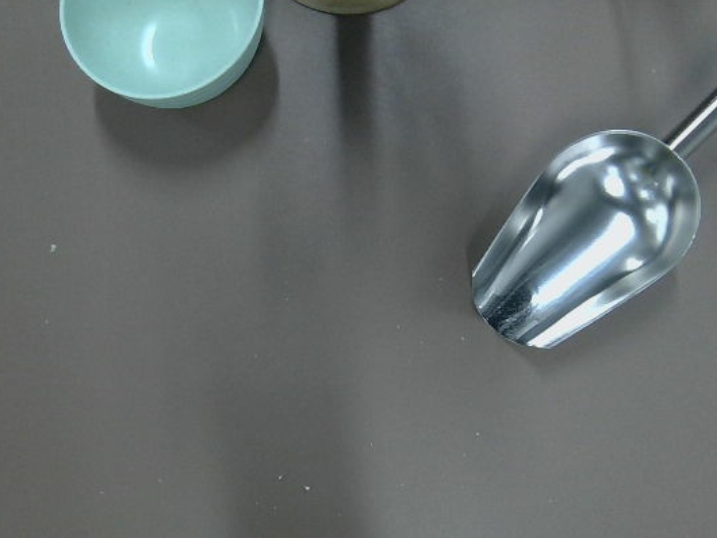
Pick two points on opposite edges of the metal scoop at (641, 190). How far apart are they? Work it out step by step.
True size ≈ 9.0 cm
Endpoints: (603, 131), (684, 254)
Size in pixels = sqrt((684 - 603)^2 + (254 - 131)^2) = 147 px
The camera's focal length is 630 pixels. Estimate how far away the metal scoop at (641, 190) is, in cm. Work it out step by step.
Depth = focal length * true size / size in pixels = 630 * 9.0 / 147 = 38.6 cm
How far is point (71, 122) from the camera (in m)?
0.455
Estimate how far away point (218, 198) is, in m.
0.440
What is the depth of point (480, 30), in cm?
43.7
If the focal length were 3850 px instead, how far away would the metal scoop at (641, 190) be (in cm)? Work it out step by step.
Depth = focal length * true size / size in pixels = 3850 * 9.0 / 147 = 235.7 cm
